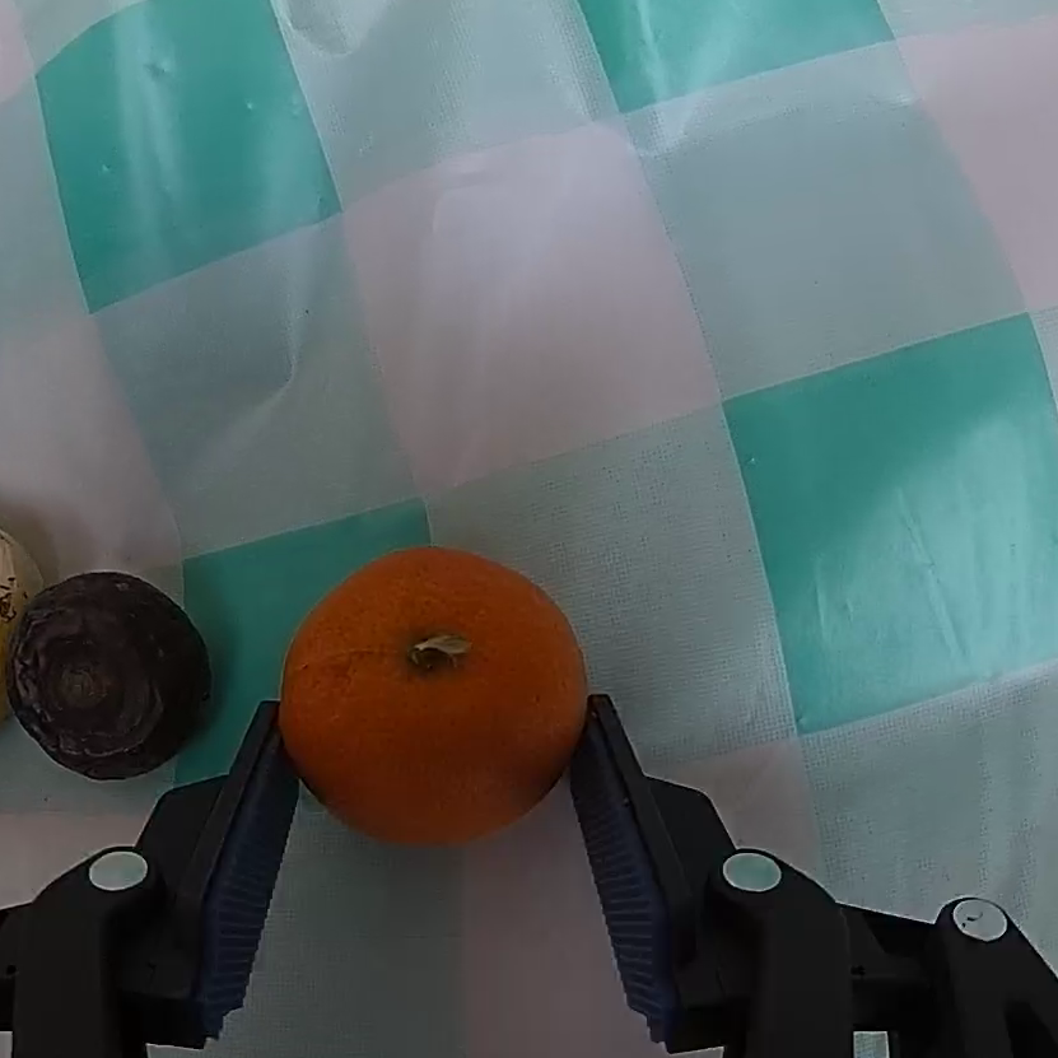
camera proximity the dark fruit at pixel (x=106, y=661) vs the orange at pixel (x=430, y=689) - the orange
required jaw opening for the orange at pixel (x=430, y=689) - 4.2 cm
